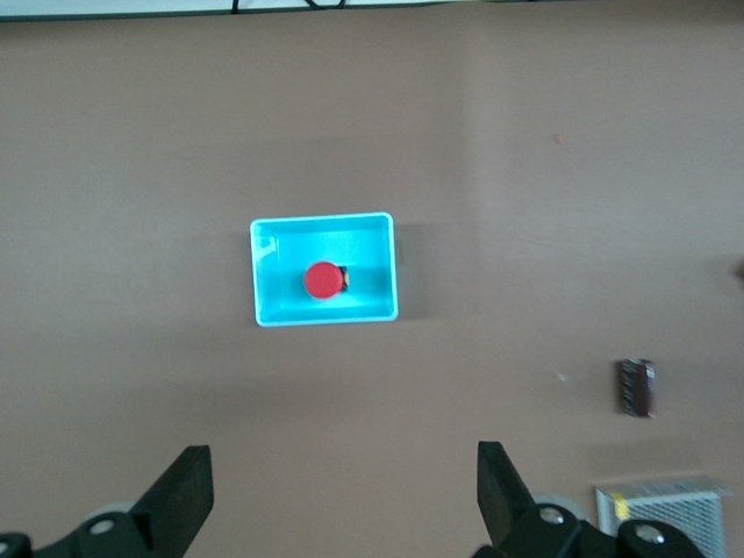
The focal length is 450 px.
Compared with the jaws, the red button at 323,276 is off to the left.
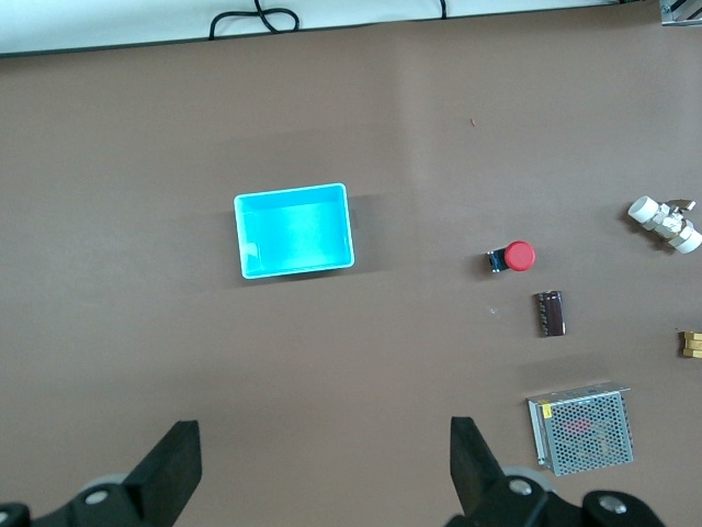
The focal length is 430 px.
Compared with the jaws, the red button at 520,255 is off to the right.
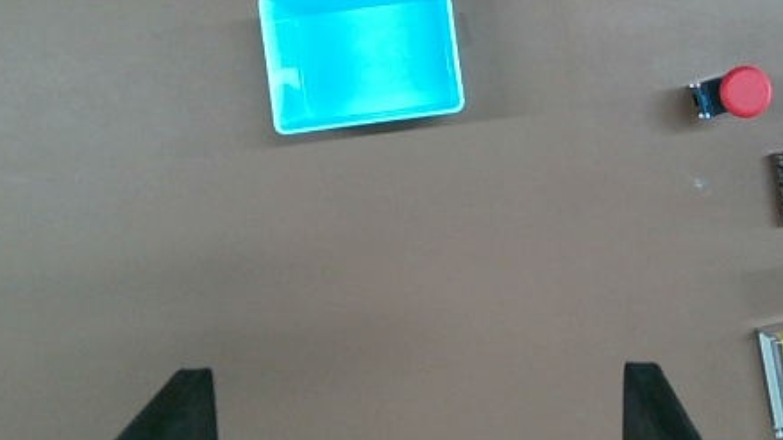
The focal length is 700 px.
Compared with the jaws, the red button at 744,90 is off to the right.
